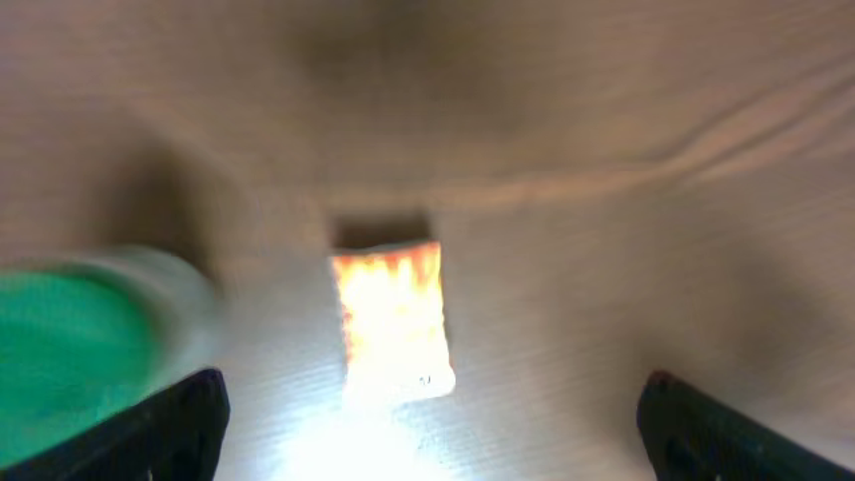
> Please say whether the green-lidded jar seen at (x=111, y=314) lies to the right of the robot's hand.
No
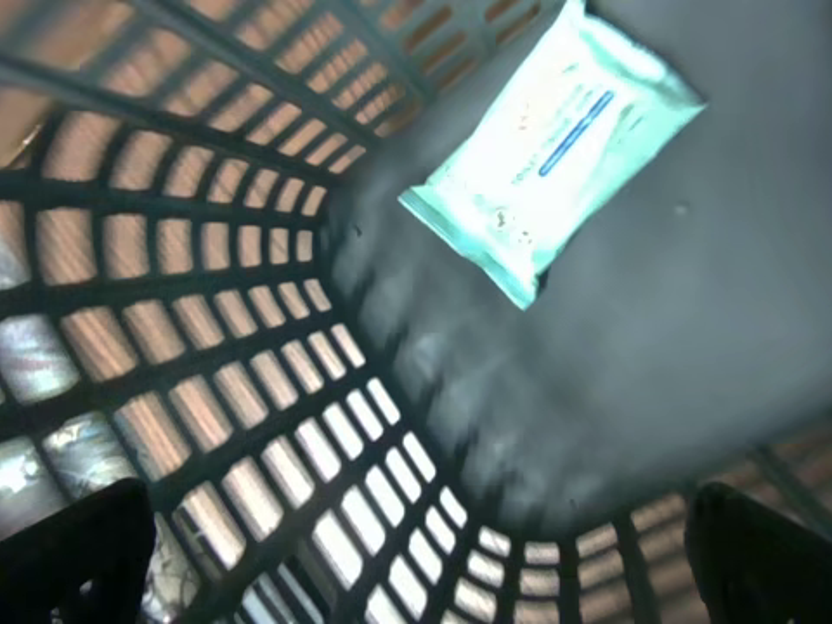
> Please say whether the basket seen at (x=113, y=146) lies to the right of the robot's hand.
No
